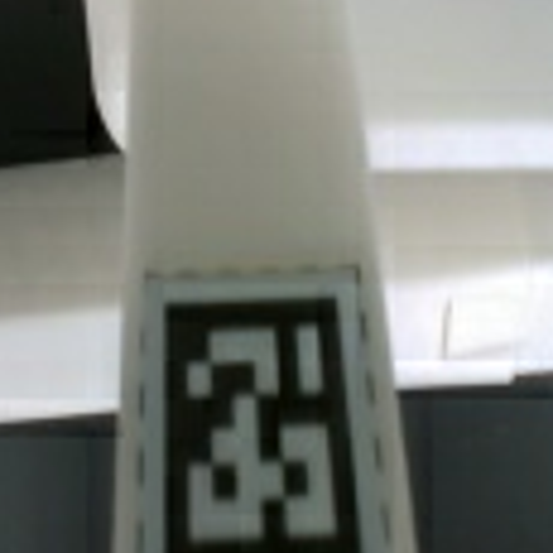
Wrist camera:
point column 449, row 363 distance from lens: 6.9 in
relative depth point column 108, row 430 wrt point column 492, row 45: 2.4 in
nearer item, point column 339, row 367 vs point column 40, row 194: Point column 339, row 367
camera depth of point column 93, row 127: 7.1 in
